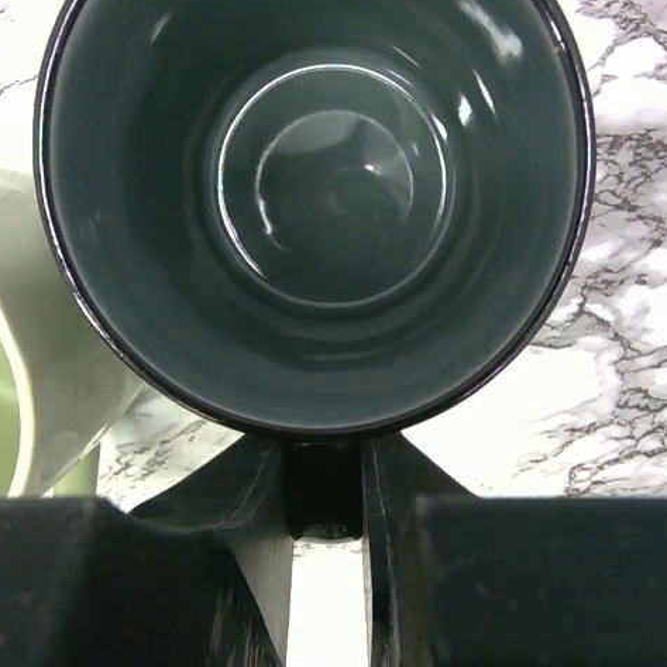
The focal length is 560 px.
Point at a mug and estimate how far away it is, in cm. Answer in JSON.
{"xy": [315, 198], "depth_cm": 14.0}
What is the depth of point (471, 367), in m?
0.099
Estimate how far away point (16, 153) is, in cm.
17.1
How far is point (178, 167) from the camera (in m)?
0.124
